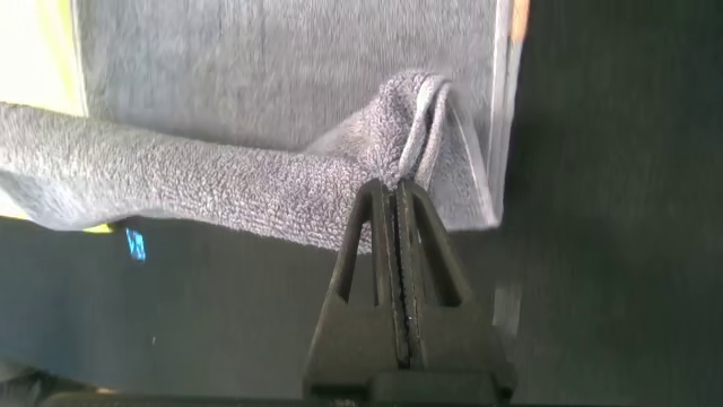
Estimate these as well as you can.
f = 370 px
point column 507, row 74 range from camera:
0.180 m
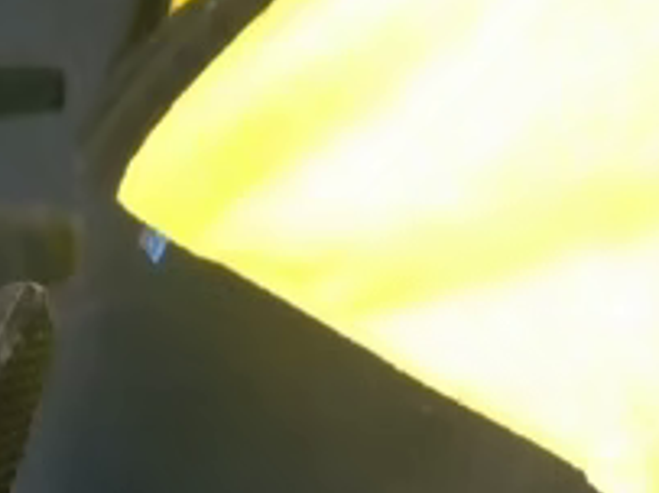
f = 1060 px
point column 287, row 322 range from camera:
0.266 m
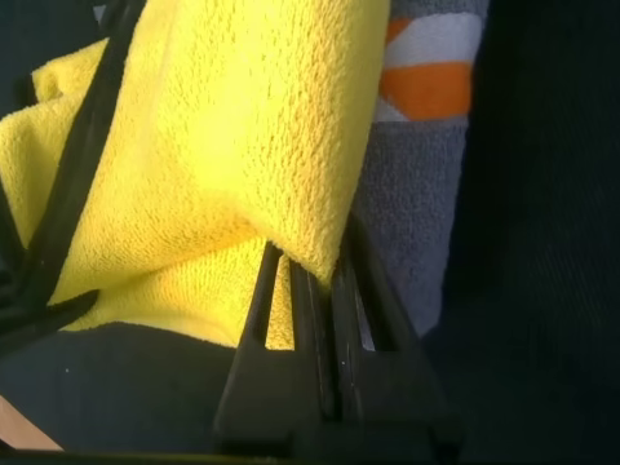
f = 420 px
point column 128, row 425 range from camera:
0.284 m
